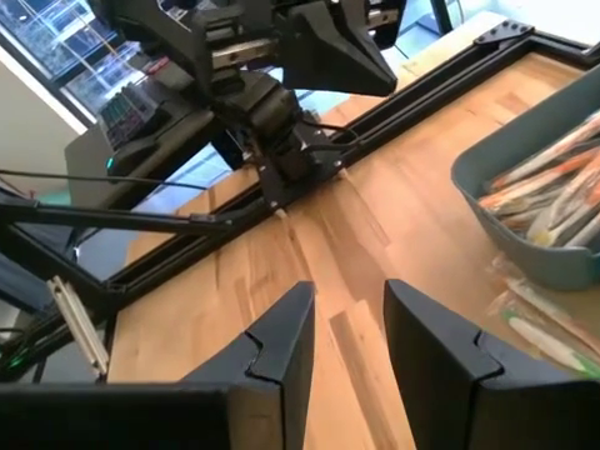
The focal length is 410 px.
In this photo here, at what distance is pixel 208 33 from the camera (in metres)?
0.254

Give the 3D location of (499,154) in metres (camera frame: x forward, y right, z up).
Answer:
(0.365, 0.185, 0.065)

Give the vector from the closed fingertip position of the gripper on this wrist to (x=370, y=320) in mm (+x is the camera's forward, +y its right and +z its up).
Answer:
(287, 55, -76)

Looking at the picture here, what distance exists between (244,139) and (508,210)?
32.7 centimetres

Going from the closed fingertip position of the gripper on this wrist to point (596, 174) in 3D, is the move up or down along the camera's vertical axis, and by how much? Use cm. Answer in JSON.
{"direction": "up", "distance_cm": 6.0}

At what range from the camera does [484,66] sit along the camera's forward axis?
54.2cm

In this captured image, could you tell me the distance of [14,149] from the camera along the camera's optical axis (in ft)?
9.720

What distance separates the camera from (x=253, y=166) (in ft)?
2.352

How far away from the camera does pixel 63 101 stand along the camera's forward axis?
306.7cm

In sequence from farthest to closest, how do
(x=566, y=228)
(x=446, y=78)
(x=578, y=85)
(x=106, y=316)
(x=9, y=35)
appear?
(x=9, y=35), (x=106, y=316), (x=446, y=78), (x=578, y=85), (x=566, y=228)

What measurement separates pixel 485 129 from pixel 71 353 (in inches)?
27.19

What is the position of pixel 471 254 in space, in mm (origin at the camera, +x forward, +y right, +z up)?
(383, 166, -28)

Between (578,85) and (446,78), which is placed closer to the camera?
(578,85)

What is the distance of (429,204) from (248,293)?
0.246 m

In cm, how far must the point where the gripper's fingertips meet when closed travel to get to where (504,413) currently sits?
6.0

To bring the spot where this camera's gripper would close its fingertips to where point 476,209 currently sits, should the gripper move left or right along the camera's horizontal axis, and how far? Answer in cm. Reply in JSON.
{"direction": "right", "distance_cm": 13.2}

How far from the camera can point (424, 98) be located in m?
0.568

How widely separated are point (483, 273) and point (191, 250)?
1.357ft

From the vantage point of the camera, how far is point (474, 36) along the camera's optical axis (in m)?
0.612

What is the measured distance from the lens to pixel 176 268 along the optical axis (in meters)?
0.620

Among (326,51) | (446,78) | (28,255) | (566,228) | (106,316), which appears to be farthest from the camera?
(106,316)

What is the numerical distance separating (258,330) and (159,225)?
535 millimetres

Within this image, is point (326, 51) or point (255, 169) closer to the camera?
point (326, 51)

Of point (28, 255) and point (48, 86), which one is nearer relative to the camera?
point (28, 255)

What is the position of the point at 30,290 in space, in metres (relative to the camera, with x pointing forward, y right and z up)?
(2.575, -1.681, -0.410)

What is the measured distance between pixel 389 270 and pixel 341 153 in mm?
221

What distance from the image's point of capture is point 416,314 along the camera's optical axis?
3.17 inches
